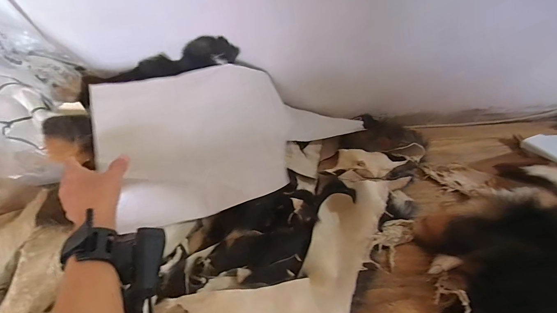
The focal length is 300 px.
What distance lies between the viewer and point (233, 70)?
56.4cm

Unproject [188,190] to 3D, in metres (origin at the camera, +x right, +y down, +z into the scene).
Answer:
(-0.144, 0.055, 0.475)

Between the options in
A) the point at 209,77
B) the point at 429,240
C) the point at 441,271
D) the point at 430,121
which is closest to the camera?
the point at 441,271

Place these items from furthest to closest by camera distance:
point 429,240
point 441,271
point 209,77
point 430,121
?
point 430,121
point 209,77
point 429,240
point 441,271

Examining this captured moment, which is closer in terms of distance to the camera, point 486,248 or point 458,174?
point 486,248

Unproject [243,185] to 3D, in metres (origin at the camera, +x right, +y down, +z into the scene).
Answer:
(-0.057, 0.048, 0.481)

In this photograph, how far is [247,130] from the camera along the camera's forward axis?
1.792ft

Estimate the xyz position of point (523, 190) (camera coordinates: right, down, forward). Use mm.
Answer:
(385, 53, 464)

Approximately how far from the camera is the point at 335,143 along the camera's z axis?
0.645 m

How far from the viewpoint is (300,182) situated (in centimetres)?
59.7

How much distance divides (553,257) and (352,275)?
27.3 cm

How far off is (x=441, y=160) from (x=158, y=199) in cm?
54.6

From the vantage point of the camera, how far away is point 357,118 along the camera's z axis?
2.254ft

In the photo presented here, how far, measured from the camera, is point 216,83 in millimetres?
547

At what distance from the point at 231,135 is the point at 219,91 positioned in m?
0.089

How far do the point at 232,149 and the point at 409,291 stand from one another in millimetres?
354

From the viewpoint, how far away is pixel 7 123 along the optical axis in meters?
0.442

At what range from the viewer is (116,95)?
47.5 centimetres

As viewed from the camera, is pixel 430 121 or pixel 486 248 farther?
pixel 430 121

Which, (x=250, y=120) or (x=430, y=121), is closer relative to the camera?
(x=250, y=120)

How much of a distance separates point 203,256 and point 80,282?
0.680 feet

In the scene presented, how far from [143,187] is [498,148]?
2.340 feet

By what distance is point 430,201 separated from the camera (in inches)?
21.54
